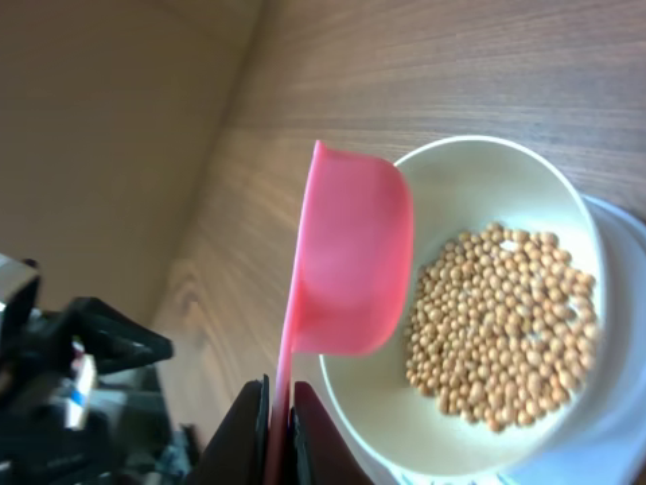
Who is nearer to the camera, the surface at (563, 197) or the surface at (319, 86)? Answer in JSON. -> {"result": "surface at (563, 197)"}
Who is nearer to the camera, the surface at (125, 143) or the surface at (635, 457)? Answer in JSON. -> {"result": "surface at (635, 457)"}
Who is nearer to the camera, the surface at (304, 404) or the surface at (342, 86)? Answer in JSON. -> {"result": "surface at (304, 404)"}
